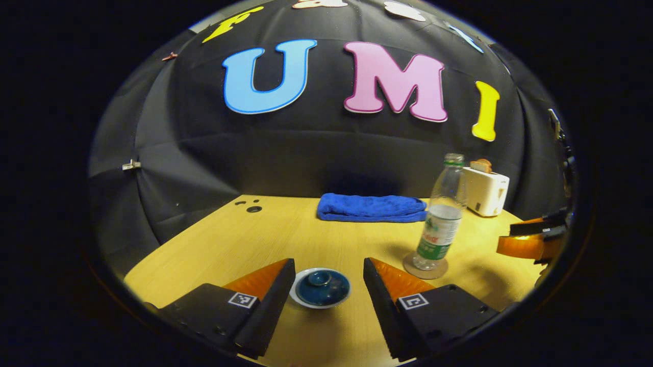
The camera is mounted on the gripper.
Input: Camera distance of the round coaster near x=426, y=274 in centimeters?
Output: 20.3
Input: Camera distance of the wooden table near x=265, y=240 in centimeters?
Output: 34.2
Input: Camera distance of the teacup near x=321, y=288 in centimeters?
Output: 15.4
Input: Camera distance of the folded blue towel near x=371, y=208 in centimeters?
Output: 48.1
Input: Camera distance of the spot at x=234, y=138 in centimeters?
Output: 47.8
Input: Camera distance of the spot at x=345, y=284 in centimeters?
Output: 16.4
